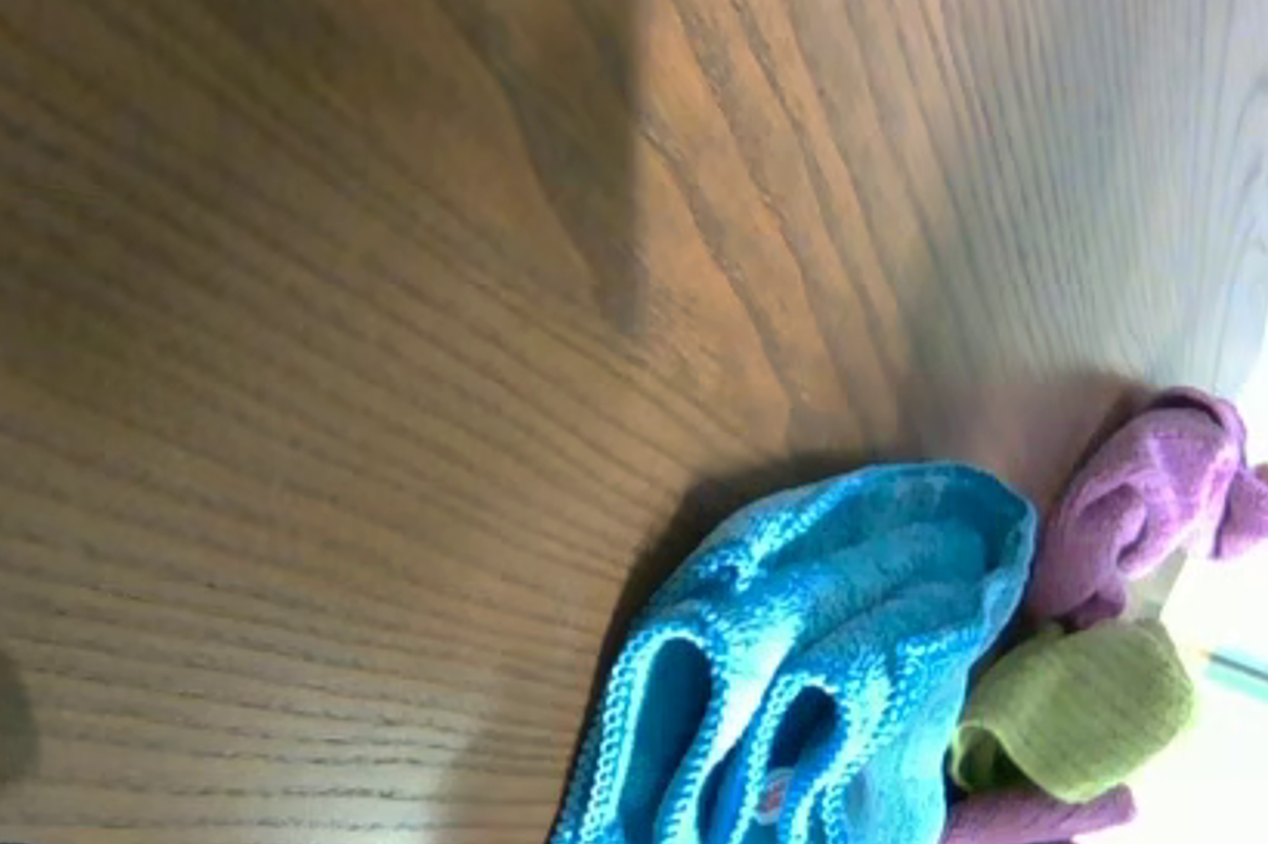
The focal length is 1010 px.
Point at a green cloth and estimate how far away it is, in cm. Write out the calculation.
Location: (1080, 703)
Edge pixels: (1073, 635), (1073, 802)
Size in pixels = 802 - 635 = 167 px
True size ≈ 7.5 cm
Depth = focal length × true size / size in pixels = 1010 × 7.5 / 167 = 45.4 cm
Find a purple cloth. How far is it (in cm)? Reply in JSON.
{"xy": [1006, 820], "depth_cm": 46.4}
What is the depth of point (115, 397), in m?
0.10
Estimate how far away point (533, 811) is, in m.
0.19
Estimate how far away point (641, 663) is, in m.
0.18
